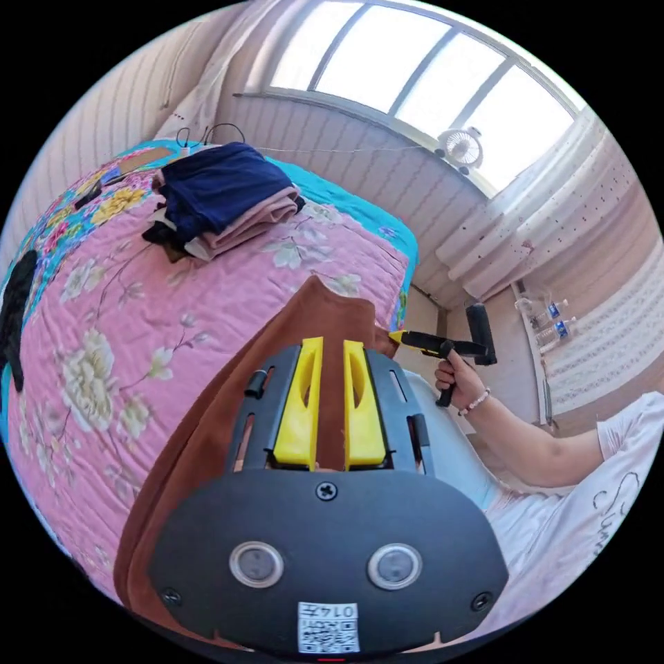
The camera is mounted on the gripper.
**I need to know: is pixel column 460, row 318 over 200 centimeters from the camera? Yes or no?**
No

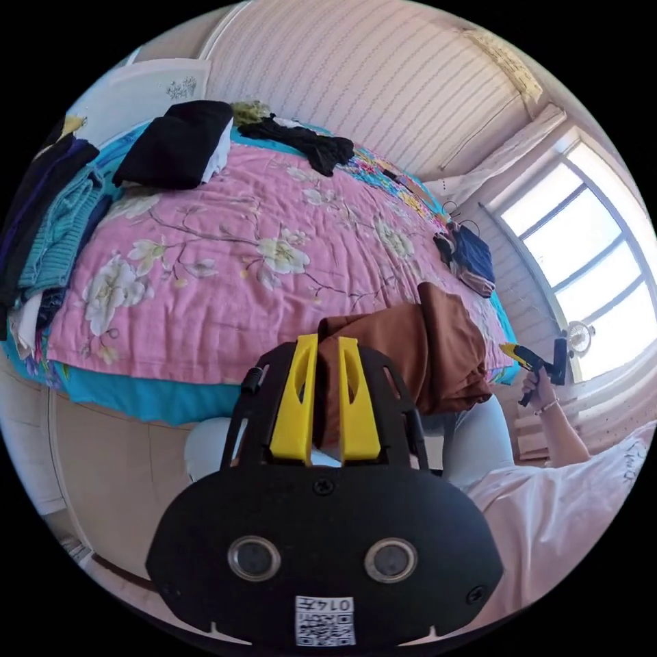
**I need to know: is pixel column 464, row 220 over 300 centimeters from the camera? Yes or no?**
No

